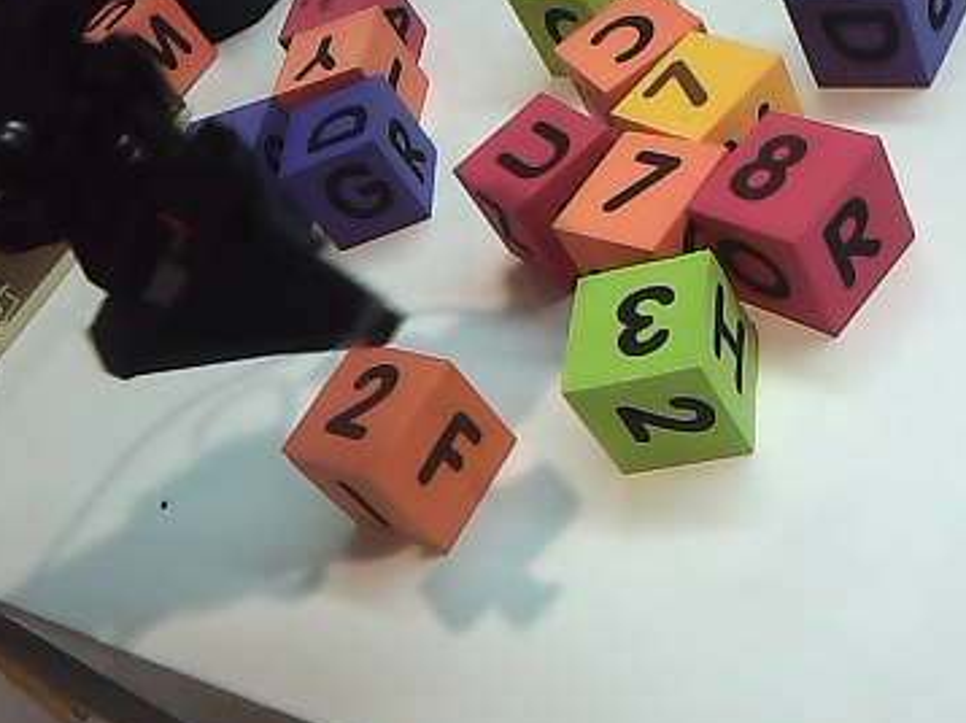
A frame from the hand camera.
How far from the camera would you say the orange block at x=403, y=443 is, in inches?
Approximately 16.3 inches.

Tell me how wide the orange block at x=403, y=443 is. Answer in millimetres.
Something like 70 millimetres.

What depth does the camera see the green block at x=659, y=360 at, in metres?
It's roughly 0.385 metres from the lens.

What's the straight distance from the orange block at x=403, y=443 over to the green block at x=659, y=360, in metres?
About 0.095 metres apart.

